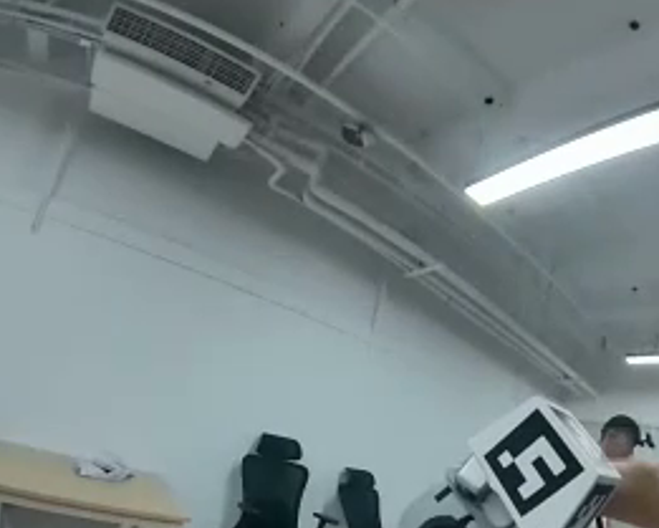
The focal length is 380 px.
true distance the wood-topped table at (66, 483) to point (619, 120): 298.2 centimeters.
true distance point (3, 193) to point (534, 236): 442.0 centimeters.
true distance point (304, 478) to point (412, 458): 128.5 centimeters.
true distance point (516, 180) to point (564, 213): 166.1 centimeters.
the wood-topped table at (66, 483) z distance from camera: 124.9 centimeters.
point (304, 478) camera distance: 242.3 centimeters.
